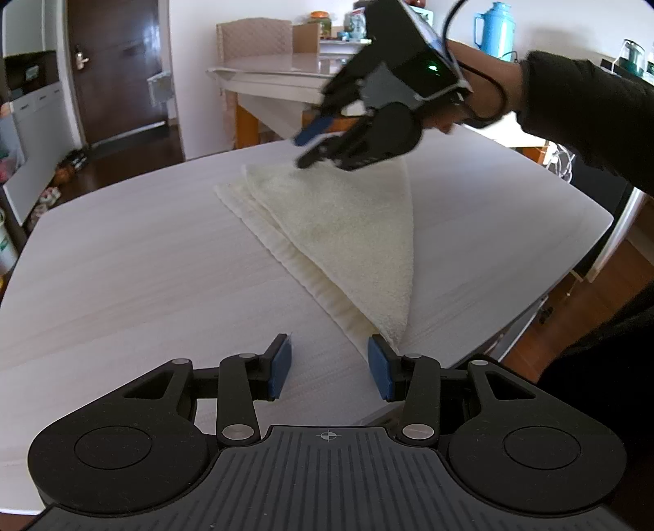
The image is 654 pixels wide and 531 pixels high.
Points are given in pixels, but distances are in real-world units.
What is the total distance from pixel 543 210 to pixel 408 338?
0.284 m

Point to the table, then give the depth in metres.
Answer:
(123, 266), 0.217 metres

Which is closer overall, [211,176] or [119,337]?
[119,337]

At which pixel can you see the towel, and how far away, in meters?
(348,237), 0.247 meters

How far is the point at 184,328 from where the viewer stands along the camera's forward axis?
177 millimetres

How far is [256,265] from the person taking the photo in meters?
0.222

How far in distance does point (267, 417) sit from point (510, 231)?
0.908 ft

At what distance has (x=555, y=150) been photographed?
34.57 inches

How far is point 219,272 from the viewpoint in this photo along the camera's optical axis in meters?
0.216

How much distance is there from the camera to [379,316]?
7.37 inches

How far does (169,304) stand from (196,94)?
179.4 cm

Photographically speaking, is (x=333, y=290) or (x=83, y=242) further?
(x=83, y=242)

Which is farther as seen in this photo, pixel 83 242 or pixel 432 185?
pixel 432 185

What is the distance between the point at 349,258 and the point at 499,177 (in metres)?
0.292

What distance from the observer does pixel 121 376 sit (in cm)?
14.6

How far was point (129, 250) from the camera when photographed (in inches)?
9.13

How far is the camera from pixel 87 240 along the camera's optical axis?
9.50 inches

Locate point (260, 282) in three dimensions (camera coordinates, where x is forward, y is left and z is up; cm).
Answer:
(21.0, 4.6, -0.9)

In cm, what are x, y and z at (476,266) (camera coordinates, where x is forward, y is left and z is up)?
(22.8, -12.2, 0.3)
